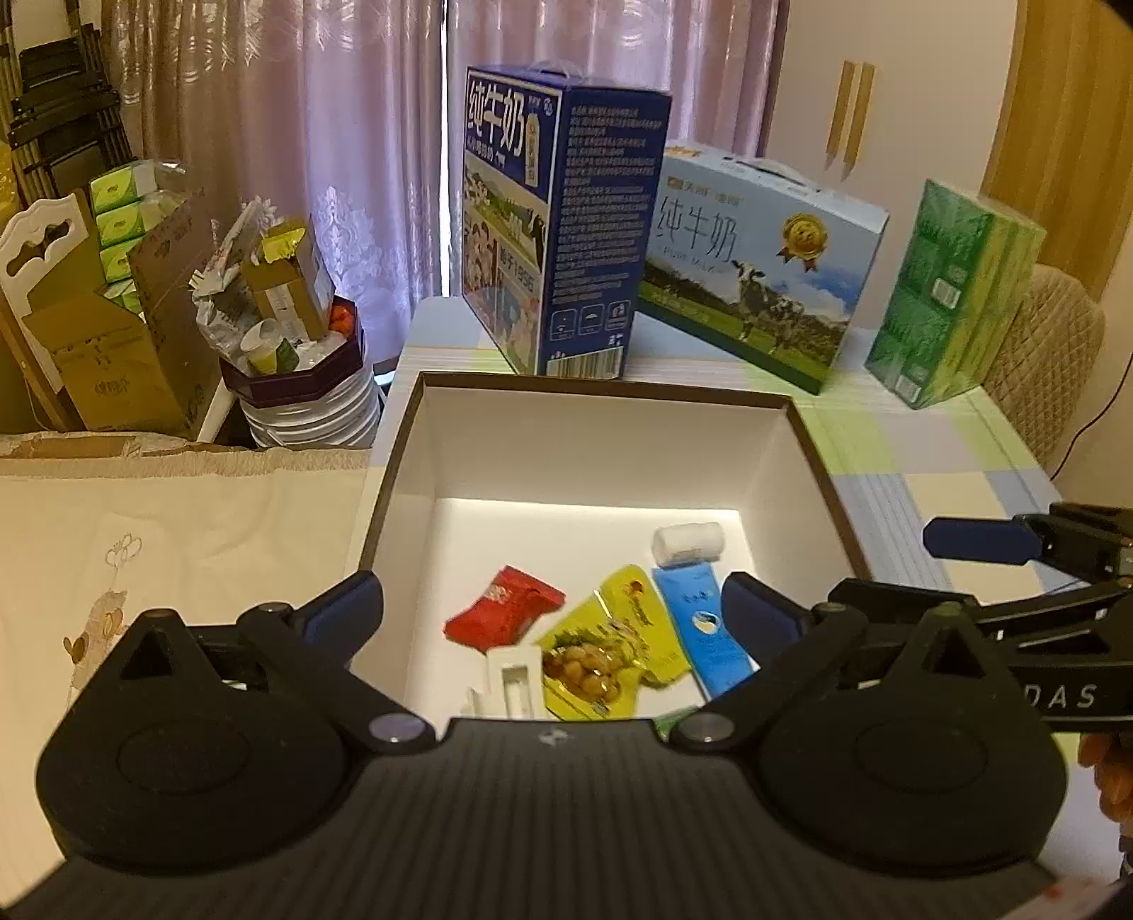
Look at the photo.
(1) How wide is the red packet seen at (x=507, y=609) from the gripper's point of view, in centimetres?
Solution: 3.7 centimetres
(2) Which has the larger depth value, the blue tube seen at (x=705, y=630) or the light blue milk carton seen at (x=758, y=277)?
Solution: the light blue milk carton
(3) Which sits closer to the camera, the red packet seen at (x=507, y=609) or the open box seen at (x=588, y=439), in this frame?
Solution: the red packet
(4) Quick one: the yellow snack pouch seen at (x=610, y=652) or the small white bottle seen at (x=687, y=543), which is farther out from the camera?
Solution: the small white bottle
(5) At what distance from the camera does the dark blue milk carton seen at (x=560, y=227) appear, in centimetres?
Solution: 36.6 centimetres
